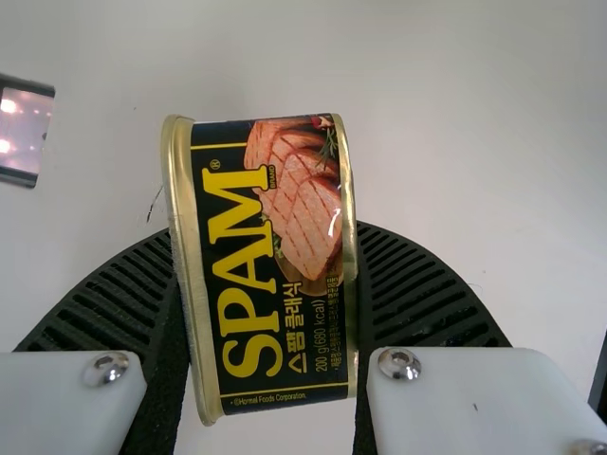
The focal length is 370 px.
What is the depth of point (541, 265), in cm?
22.1
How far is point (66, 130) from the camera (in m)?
0.211
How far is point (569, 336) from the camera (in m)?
0.223
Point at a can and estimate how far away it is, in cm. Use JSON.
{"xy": [260, 193], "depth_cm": 9.4}
